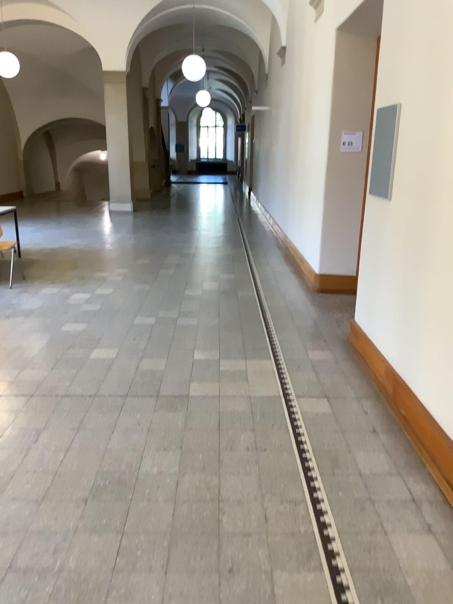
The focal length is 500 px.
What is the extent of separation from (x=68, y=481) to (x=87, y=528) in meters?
0.36

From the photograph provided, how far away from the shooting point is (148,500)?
2.29 metres

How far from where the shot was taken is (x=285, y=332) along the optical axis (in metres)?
4.36

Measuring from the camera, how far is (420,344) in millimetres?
2795

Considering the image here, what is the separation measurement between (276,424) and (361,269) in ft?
5.10

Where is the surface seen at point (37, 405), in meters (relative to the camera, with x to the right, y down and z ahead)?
(-1.17, 0.69, 3.11)

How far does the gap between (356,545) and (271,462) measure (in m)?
0.63

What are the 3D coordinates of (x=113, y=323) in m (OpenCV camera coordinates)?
(-1.01, 0.25, 4.51)

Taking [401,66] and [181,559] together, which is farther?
[401,66]

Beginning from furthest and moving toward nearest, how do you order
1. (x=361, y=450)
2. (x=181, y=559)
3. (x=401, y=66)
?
(x=401, y=66), (x=361, y=450), (x=181, y=559)

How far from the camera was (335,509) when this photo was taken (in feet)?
7.31

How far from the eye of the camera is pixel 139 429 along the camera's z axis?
112 inches

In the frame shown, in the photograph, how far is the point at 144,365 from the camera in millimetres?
3705

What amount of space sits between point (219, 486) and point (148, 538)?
455 mm

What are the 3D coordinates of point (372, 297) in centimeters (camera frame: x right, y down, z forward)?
(108, 1, 368)

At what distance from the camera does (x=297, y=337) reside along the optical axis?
168 inches

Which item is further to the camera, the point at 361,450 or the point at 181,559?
the point at 361,450

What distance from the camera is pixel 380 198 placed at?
347 cm

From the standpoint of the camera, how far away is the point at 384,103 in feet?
11.2

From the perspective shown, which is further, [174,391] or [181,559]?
[174,391]

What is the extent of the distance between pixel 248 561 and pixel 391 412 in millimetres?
1487

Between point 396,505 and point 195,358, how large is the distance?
1.90 meters

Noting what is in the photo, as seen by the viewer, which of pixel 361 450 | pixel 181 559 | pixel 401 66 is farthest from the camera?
pixel 401 66
